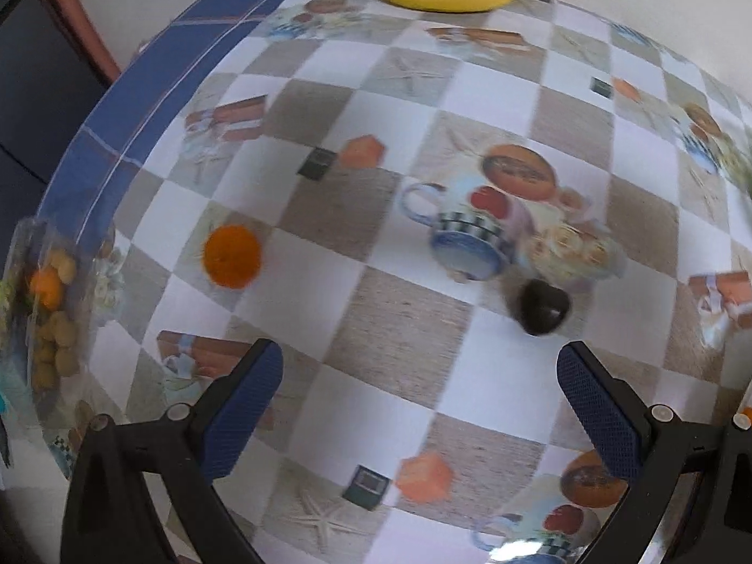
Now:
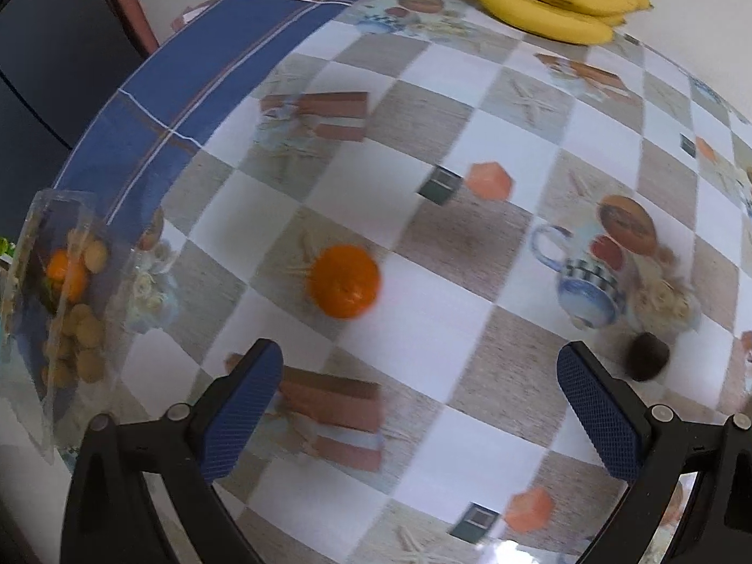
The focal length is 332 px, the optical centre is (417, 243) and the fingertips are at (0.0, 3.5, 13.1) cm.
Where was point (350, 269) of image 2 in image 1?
[234, 246]
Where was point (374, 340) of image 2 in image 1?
[261, 307]
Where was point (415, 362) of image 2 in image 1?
[294, 324]
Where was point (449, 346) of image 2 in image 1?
[323, 307]
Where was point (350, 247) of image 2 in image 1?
[237, 227]
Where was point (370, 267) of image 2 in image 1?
[253, 243]
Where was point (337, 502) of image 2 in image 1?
[244, 462]
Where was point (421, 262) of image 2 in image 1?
[300, 233]
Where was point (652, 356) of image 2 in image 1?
[548, 304]
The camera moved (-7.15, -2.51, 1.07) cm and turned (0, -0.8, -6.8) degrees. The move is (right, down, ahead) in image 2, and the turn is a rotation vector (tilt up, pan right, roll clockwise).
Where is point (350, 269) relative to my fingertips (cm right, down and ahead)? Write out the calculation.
Same point in image 1: (234, 246)
Lens distortion: too large to triangulate
Estimated depth ≈ 15.5 cm
Right of the camera = (x − centre x) × depth ÷ focal length = (350 − 417) × 15.5 ÷ 332 = -3.1 cm
Down from the camera = (y − centre y) × depth ÷ focal length = (269 − 243) × 15.5 ÷ 332 = 1.2 cm
From the fingertips = (right, down, depth) − fingertips = (-3.1, 1.2, 15.5) − (0.0, 3.5, 13.1) = (-3.1, -2.3, 2.4) cm
Between the fingers? no
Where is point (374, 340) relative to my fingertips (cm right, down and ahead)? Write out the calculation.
Same point in image 1: (261, 307)
Lens distortion: too large to triangulate
Estimated depth ≈ 17.1 cm
Right of the camera ≈ -2.3 cm
Down from the camera ≈ 5.2 cm
From the fingertips = (right, down, depth) − fingertips = (-2.3, 5.2, 17.1) − (0.0, 3.5, 13.1) = (-2.3, 1.7, 4.0) cm
Between the fingers? no
